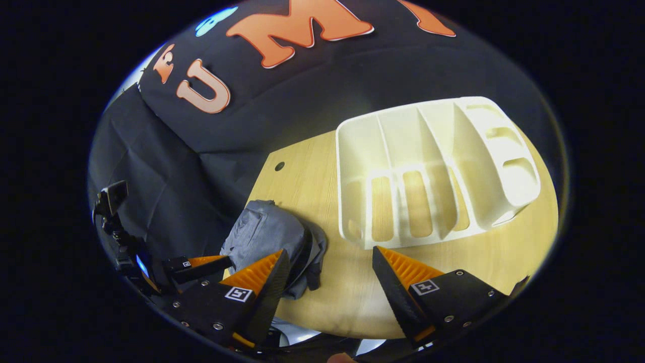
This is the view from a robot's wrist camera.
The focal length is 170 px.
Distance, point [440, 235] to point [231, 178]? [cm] about 113.1cm
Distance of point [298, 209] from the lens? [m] about 0.479m
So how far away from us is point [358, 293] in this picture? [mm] about 253mm
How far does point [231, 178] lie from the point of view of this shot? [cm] about 96.6cm
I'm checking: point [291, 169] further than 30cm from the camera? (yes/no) yes
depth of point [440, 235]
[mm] about 239mm
